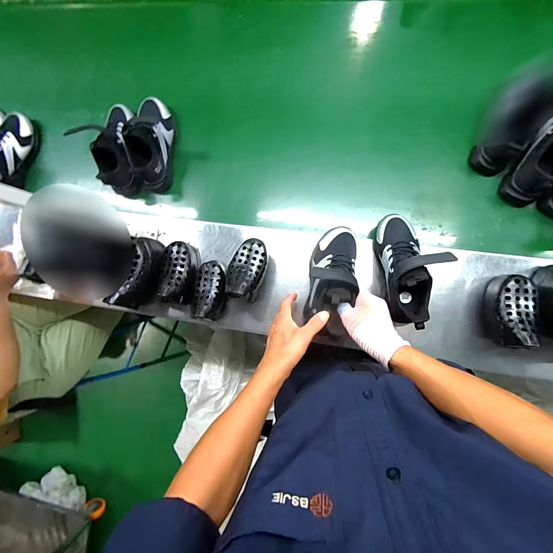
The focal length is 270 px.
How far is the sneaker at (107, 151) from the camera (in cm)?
63.5
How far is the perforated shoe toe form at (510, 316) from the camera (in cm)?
48.9
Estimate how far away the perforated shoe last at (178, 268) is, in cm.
59.5
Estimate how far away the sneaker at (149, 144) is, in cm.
62.3
